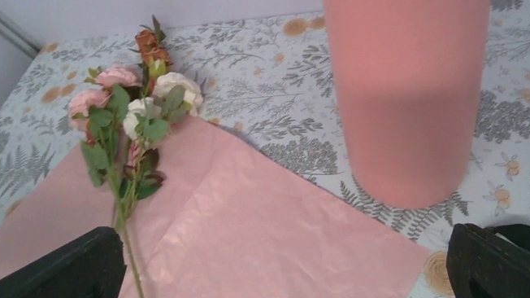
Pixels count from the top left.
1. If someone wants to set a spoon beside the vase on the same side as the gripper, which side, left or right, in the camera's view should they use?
Left.
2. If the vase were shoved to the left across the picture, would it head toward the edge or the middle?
The middle.
